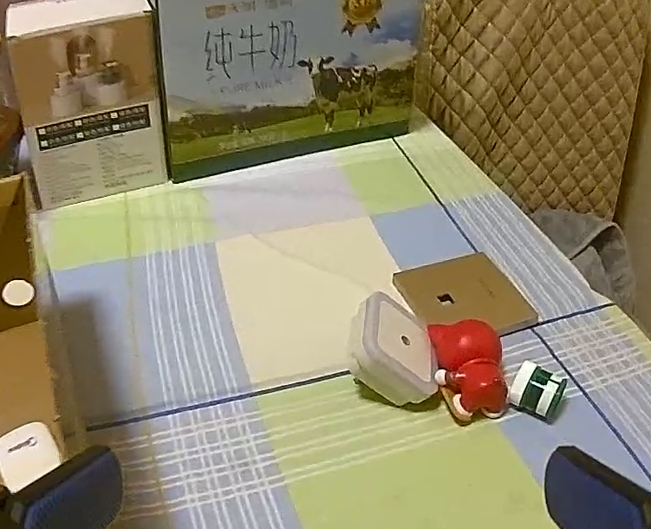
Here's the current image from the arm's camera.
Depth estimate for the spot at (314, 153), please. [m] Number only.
0.689
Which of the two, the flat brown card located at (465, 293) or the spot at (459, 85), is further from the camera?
spot at (459, 85)
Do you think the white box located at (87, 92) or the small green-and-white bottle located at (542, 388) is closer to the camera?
small green-and-white bottle
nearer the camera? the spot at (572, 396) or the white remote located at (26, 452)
white remote located at (26, 452)
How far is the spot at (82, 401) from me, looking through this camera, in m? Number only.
0.420
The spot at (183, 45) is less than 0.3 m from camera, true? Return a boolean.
False
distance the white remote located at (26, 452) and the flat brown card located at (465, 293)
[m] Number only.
0.345
